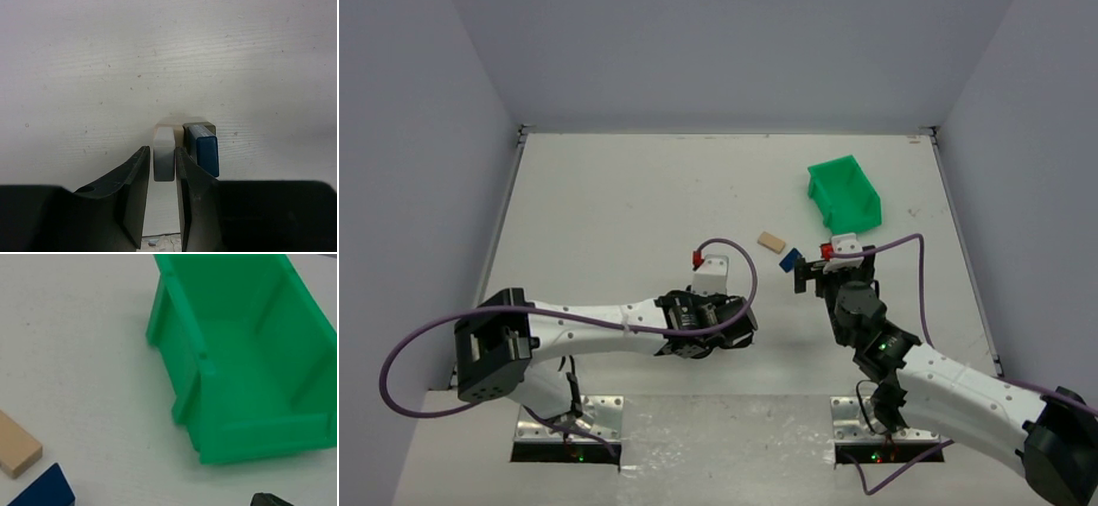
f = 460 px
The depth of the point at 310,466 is 15.0 inches.
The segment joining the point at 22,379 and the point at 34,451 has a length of 3.1 inches.
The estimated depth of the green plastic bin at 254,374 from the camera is 17.2 inches.
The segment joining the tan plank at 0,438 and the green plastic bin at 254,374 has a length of 9.2 inches.
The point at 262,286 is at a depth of 17.5 inches.
